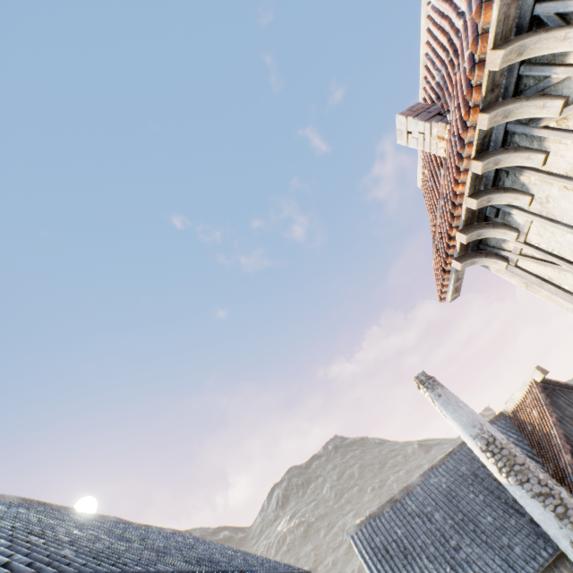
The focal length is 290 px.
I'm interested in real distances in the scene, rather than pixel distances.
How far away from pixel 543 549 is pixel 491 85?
10814mm

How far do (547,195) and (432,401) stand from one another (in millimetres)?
8554

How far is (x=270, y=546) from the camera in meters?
68.5

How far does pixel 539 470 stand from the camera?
777 centimetres

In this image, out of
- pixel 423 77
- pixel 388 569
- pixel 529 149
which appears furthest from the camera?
pixel 388 569

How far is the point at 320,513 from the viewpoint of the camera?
7194cm

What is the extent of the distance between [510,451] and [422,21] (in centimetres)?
1071

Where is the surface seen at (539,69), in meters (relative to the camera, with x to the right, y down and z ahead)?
(2.32, -1.99, 2.63)

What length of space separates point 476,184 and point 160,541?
8.14m

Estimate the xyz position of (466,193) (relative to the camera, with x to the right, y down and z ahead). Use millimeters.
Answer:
(2283, -1172, 3625)

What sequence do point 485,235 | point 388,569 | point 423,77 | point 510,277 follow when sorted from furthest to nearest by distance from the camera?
point 388,569 → point 423,77 → point 510,277 → point 485,235

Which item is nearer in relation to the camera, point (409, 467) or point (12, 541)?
point (12, 541)

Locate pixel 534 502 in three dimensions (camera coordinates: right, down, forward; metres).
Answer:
(6.42, 5.61, 7.43)

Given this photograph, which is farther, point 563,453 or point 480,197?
point 563,453

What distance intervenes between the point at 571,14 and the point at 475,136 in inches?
40.0

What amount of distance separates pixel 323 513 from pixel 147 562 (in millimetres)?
87513

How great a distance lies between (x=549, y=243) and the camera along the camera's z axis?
3473 millimetres

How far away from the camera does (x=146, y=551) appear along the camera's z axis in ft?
13.1

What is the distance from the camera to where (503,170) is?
3.46m

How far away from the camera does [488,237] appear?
4191 millimetres

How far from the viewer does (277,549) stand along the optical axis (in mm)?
65938

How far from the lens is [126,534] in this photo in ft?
16.9

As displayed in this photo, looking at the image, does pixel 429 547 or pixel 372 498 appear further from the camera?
pixel 372 498
